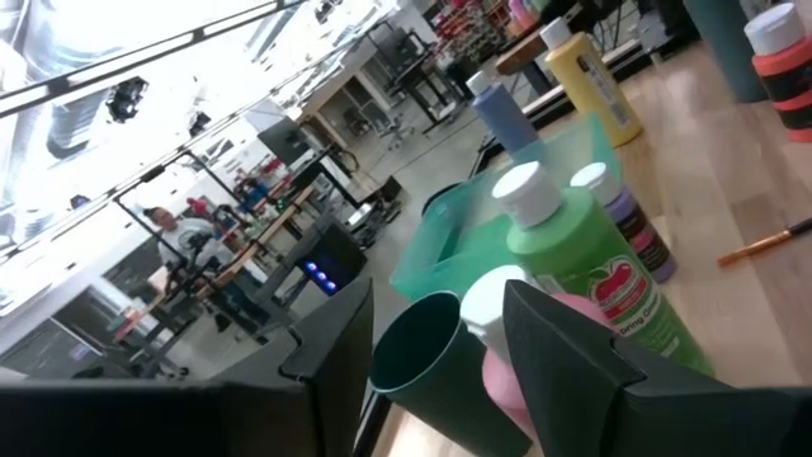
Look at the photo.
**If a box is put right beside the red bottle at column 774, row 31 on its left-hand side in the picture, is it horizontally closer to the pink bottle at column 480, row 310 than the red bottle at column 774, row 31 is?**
Yes.

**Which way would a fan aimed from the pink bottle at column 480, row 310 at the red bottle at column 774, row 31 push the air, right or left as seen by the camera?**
Right.

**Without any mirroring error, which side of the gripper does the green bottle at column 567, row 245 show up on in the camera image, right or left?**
Right.

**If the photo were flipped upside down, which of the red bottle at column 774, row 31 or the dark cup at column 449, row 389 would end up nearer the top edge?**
The dark cup.

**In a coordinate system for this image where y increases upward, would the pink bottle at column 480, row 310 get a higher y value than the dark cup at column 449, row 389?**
Yes.

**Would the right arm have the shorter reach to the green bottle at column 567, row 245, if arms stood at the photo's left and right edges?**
Yes.

